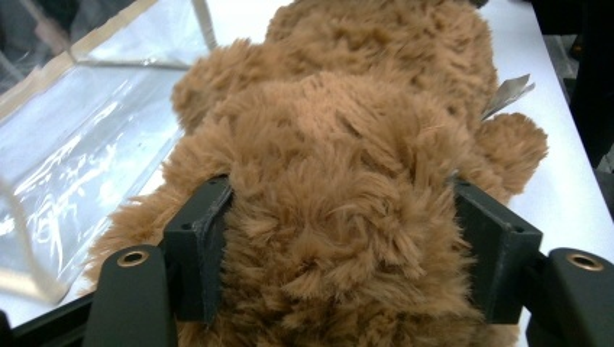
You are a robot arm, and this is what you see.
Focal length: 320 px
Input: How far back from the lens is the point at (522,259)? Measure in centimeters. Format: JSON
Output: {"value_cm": 7.0}
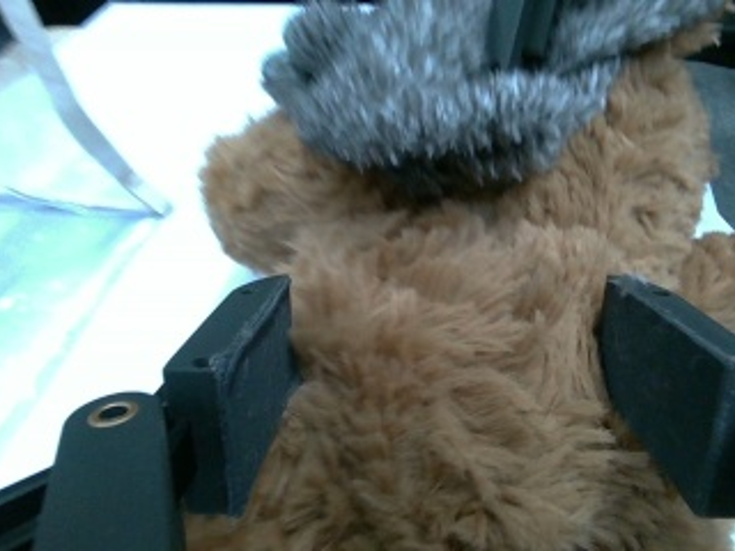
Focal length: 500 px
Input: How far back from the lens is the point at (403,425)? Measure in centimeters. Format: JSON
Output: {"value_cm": 8.6}
